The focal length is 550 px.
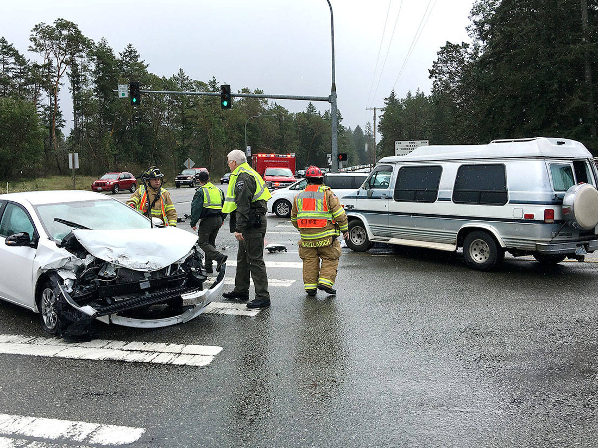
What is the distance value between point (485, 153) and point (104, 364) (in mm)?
7171

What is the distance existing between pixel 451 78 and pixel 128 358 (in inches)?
2166

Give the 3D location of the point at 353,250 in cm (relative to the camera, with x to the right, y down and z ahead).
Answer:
(121, 60, 1230)

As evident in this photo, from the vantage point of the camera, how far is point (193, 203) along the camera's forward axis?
9080mm

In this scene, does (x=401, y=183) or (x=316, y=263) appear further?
(x=401, y=183)

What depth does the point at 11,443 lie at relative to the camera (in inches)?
136

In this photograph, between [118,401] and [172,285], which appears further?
[172,285]

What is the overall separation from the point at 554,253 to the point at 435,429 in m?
5.90

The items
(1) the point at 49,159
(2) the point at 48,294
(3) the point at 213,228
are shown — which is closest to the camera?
(2) the point at 48,294

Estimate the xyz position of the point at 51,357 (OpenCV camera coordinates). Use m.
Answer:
(-2.33, 1.26, 5.09)

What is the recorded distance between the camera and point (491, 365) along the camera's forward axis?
4981mm

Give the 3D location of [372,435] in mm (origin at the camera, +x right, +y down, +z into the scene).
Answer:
(482, 1395, 3623)

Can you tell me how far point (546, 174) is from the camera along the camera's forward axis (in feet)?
28.5

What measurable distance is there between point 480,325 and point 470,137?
1688 inches

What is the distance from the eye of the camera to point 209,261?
921cm

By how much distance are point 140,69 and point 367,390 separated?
213ft

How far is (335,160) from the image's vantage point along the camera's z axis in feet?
88.0

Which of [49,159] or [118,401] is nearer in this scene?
[118,401]

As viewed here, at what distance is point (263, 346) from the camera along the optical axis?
17.9ft

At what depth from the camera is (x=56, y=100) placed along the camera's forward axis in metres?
56.5

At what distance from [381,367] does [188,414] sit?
72.5 inches

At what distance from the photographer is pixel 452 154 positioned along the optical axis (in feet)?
33.1

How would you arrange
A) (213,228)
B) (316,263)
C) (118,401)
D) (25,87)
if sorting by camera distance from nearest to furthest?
(118,401), (316,263), (213,228), (25,87)
